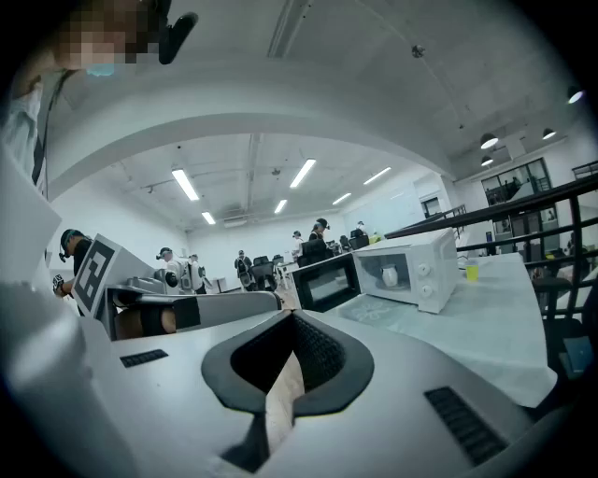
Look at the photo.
Query: Find any cup and give the pixel. Not visible? Then just say 'skip'.
Result: (390, 275)
Query: What's the z-distance of the point at (277, 164) from the camera in m?
Result: Approximately 3.5 meters.
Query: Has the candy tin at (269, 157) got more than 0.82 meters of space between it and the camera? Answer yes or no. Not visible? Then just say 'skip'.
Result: skip
